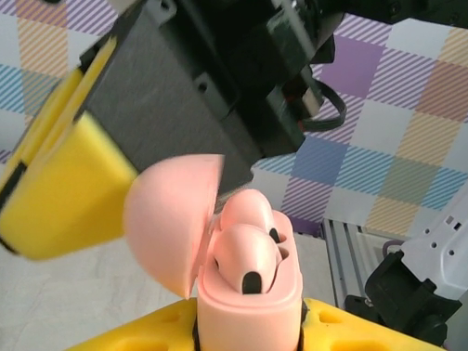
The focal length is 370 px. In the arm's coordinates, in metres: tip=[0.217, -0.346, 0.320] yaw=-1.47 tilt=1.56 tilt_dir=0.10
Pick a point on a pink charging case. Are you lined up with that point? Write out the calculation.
Pink charging case: at (250, 330)
Where the gripper would land if lowered vertically: (249, 321)
Gap right in the image ≈ -0.004 m
Gap up in the image ≈ -0.021 m
Image right, in the arm's axes = (cos(yaw), sin(yaw)) = (cos(-1.47), sin(-1.47)) = (0.101, -0.995)
Image up, in the arm's axes = (-sin(yaw), cos(yaw)) = (0.995, 0.101)
Move = gap right × image right + gap up × image up = -0.004 × (0.101, -0.995) + (-0.021) × (0.995, 0.101) = (-0.021, 0.002) m
Target = tip + move = (0.217, -0.346) + (-0.021, 0.002) = (0.196, -0.344) m
Distance to move = √((-0.021)² + 0.002²) = 0.021 m
Lined up (within 0.02 m)? 0.021 ≥ 0.02, so no
